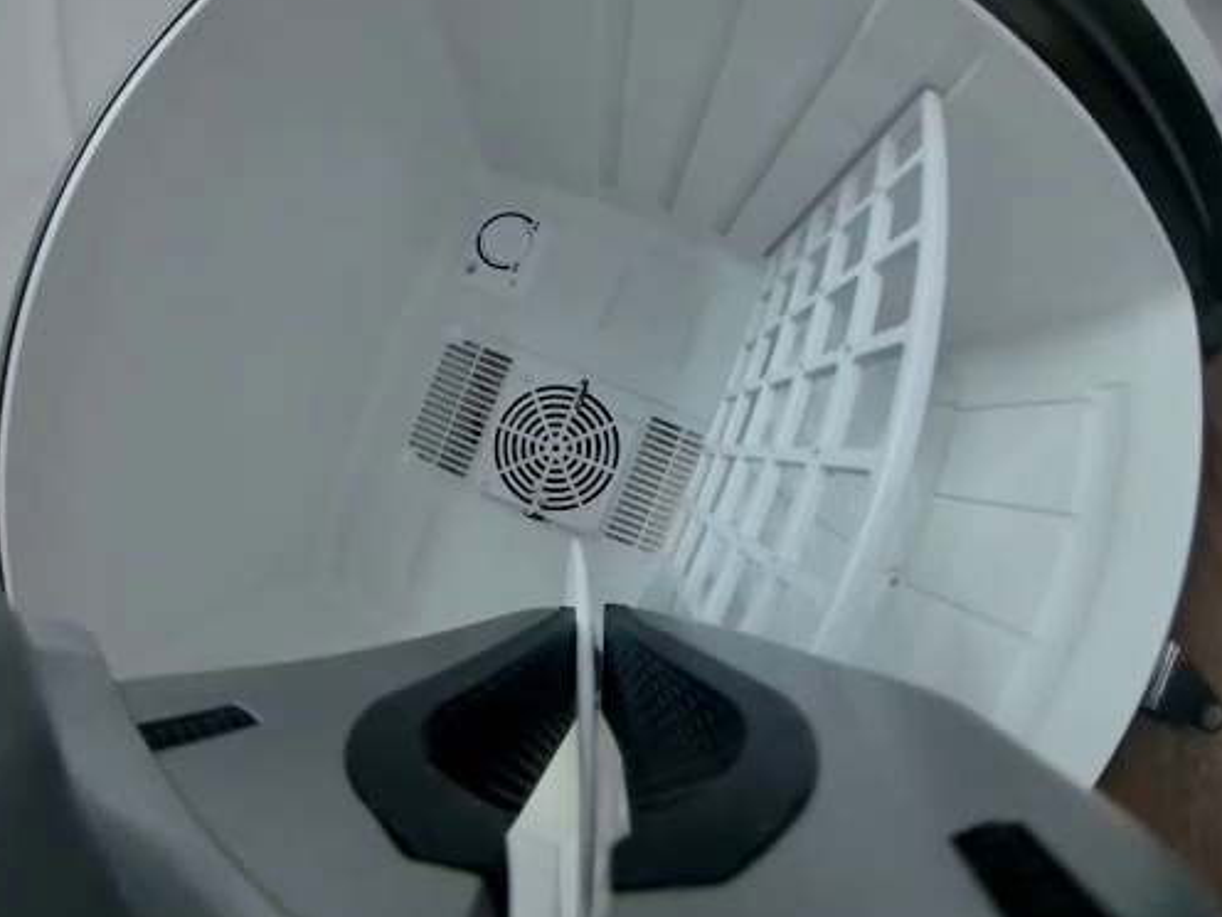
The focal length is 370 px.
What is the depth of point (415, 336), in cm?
24.3
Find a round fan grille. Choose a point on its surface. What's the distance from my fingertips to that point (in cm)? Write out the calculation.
Where the fingertips would meet: at (575, 602), depth ≈ 10.7 cm
Round fan grille: at (558, 440), depth ≈ 23.4 cm
Forward = object depth − fingertip depth = 23.4 − 10.7 = 12.7 cm
Right of the fingertips ≈ -1.8 cm
Down from the fingertips ≈ -4.5 cm
Distance = √(forward² + right² + down²) = √(12.7² + (-1.8)² + (-4.5)²) = 13.6 cm
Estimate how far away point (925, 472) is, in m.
0.218
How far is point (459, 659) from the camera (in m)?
0.070
